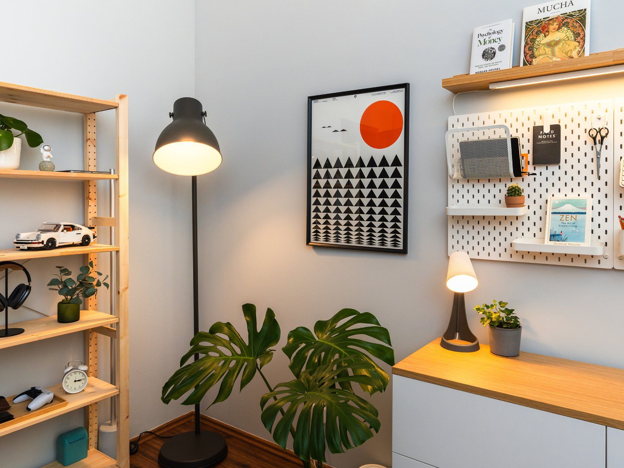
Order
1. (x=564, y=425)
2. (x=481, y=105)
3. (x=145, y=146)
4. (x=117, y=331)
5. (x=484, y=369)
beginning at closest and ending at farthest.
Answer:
1. (x=564, y=425)
2. (x=484, y=369)
3. (x=481, y=105)
4. (x=117, y=331)
5. (x=145, y=146)

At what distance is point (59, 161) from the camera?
215 cm

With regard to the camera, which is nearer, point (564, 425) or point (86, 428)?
point (564, 425)

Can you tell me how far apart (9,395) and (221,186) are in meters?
1.46

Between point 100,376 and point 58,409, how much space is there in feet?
1.61

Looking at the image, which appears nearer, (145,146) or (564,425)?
(564,425)

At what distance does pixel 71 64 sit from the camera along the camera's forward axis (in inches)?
86.1

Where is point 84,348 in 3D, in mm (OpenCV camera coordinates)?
(-1173, 592, 2269)

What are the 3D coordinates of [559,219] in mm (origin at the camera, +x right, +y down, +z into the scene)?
(881, -51, 1515)

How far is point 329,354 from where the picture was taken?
1556 mm

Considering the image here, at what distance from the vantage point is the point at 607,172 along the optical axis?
1457mm

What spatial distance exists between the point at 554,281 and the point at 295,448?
3.60 feet

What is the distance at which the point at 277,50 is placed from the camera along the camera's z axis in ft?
7.76

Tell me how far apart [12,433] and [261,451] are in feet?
3.89

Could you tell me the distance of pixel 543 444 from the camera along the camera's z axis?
1180mm

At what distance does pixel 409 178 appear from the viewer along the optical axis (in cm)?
192

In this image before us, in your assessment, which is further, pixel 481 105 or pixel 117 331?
pixel 117 331

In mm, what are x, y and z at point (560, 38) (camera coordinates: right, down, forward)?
(862, -680, 1478)

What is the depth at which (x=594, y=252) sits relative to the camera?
141 cm

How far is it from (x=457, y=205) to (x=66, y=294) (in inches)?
67.3

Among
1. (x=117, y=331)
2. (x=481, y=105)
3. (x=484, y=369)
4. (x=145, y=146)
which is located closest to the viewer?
(x=484, y=369)

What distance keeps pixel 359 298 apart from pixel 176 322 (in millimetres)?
1270

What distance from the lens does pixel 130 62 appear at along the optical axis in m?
2.44
